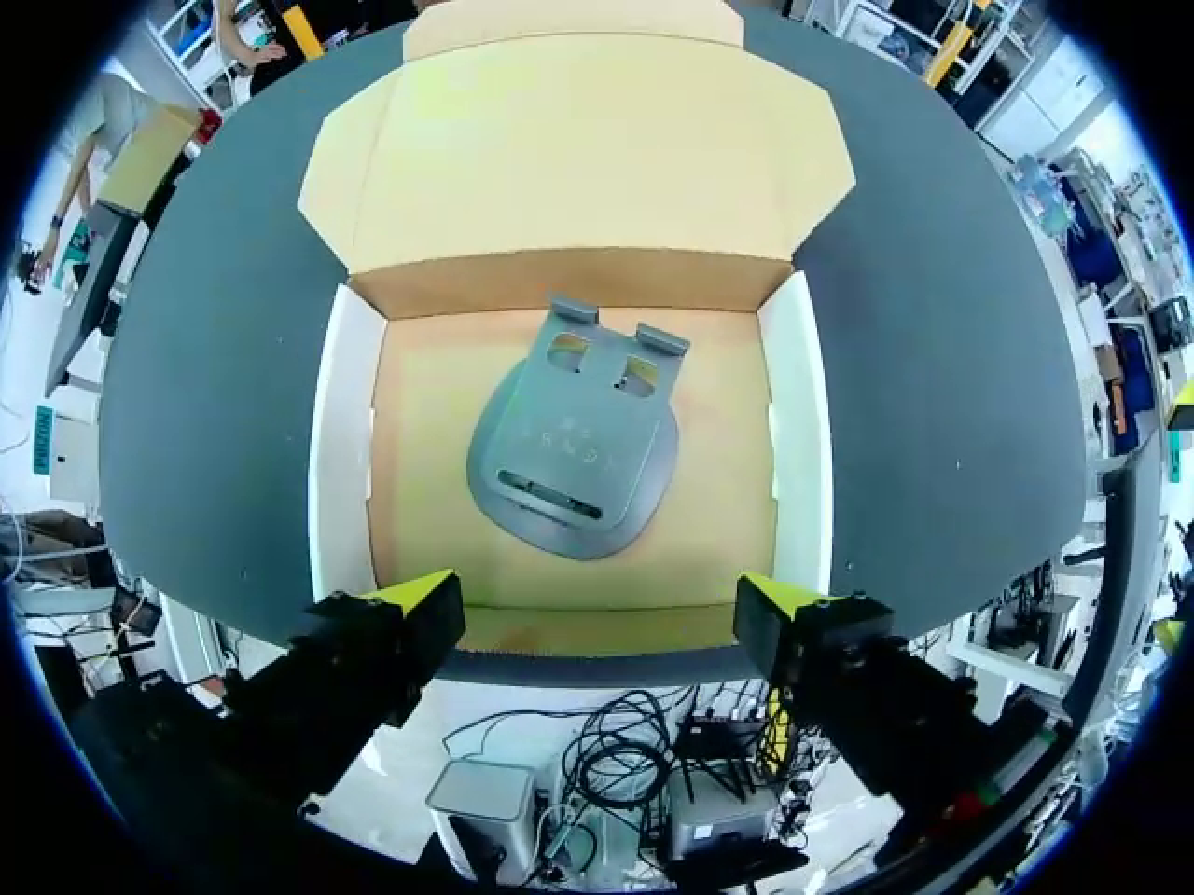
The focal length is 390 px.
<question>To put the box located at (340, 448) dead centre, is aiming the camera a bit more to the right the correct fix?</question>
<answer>no</answer>
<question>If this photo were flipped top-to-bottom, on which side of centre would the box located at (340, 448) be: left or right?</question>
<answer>left</answer>
